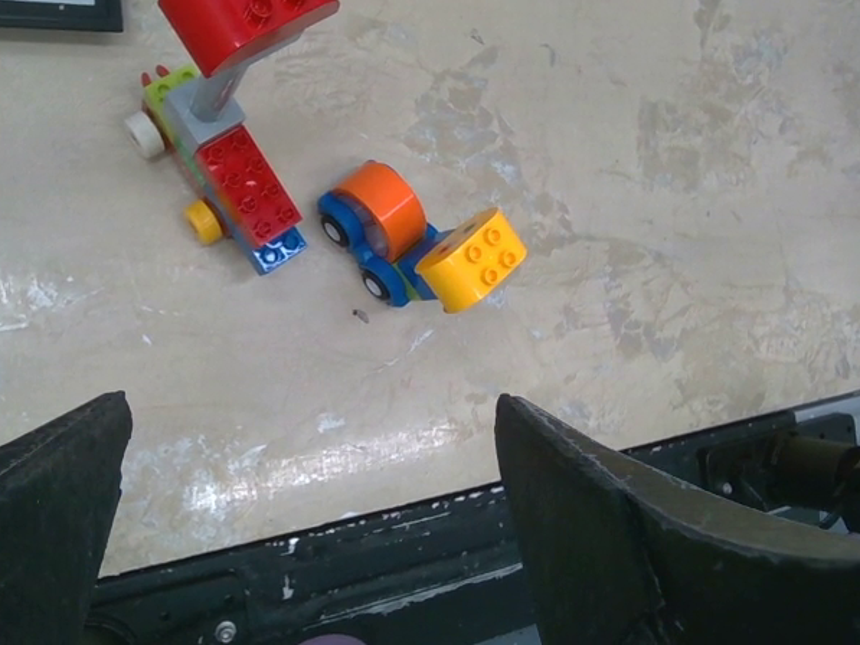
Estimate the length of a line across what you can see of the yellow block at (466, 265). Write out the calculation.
Real size ≈ 5.9 cm
Edges: (433, 290), (514, 230)
Size in the image = √((514 - 433)² + (290 - 230)²) = 101 px
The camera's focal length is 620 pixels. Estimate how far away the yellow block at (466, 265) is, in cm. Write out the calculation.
Depth = focal length × real size / size in the image = 620 × 5.9 / 101 = 36.2 cm
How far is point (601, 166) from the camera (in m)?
0.517
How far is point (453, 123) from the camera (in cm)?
46.9
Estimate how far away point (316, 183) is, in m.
0.430
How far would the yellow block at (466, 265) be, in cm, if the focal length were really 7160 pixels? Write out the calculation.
Depth = focal length × real size / size in the image = 7160 × 5.9 / 101 = 418.3 cm
